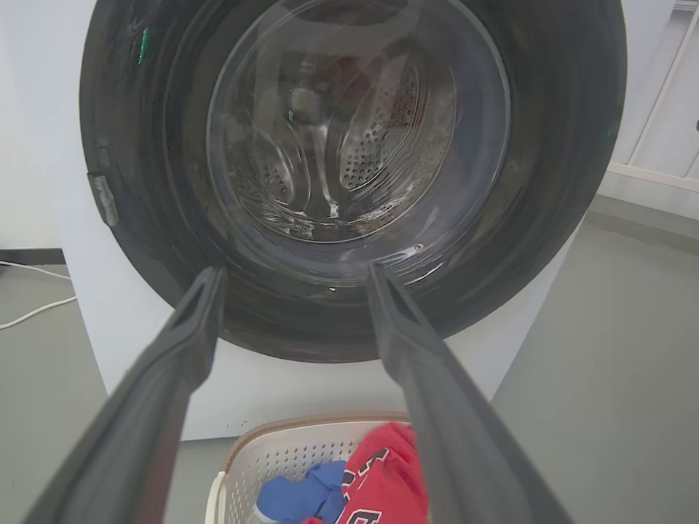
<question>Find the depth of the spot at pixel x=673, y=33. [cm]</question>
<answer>141.1 cm.</answer>
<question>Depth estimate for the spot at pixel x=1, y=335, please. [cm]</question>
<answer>68.5 cm.</answer>
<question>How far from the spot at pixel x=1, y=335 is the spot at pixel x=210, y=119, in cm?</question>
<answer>78.6 cm.</answer>
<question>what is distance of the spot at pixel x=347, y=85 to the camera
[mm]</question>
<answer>357 mm.</answer>
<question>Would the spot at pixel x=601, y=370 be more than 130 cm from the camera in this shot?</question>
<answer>No.</answer>
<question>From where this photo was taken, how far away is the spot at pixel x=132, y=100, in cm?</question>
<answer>26.3 cm.</answer>
